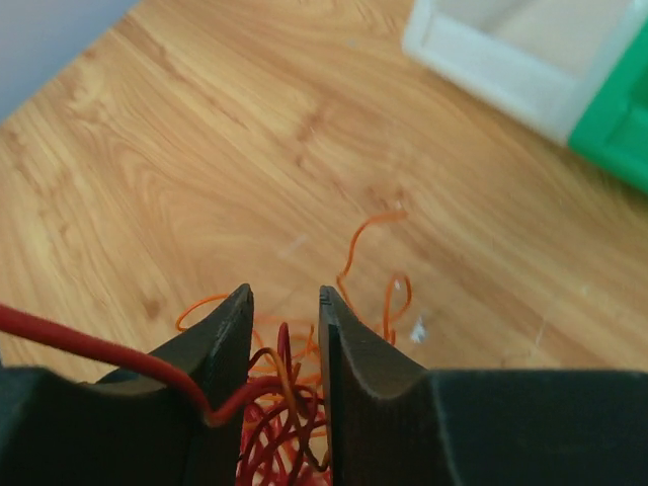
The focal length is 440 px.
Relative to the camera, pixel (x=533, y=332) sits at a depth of 21.2 cm.
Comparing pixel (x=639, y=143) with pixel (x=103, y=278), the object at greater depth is pixel (x=103, y=278).
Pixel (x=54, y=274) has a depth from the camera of 33.0 cm.
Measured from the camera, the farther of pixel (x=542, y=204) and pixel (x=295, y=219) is pixel (x=295, y=219).
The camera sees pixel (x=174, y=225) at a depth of 31.4 cm.
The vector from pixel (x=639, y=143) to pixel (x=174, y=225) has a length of 27.7 cm.
